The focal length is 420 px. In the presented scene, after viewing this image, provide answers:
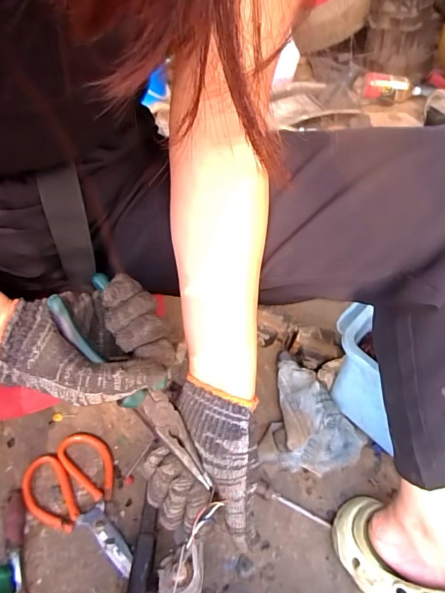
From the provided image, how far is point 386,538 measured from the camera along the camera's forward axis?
1.611 ft

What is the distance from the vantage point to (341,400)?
24.96 inches

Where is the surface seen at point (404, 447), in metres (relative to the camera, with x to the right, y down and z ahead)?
(0.190, 0.156, 0.441)

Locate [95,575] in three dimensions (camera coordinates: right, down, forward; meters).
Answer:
(-0.144, 0.315, 0.497)

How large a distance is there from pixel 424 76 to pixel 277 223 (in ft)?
5.148

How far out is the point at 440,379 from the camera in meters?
0.381

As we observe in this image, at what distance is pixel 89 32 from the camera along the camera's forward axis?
5.21 inches

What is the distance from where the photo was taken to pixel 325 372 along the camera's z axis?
66.6cm

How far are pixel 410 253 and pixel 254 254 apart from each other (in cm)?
12.4

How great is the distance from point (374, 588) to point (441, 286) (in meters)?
0.376

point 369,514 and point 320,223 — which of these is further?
point 369,514

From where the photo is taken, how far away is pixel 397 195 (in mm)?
318

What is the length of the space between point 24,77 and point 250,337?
240mm

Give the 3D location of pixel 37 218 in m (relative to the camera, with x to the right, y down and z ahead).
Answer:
(-0.149, -0.063, 0.339)

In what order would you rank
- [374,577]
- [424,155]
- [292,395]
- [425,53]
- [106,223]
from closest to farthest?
[424,155] < [106,223] < [374,577] < [292,395] < [425,53]

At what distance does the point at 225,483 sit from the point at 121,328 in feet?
0.472

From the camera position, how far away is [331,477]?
59.7 centimetres

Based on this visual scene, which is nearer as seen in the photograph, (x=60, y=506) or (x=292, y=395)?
(x=60, y=506)

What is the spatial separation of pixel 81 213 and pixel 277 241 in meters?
0.165

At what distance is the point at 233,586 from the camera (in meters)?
0.502

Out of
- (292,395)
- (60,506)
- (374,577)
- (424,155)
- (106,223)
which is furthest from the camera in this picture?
(292,395)

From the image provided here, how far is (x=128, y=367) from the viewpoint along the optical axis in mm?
311

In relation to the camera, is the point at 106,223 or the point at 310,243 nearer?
the point at 310,243
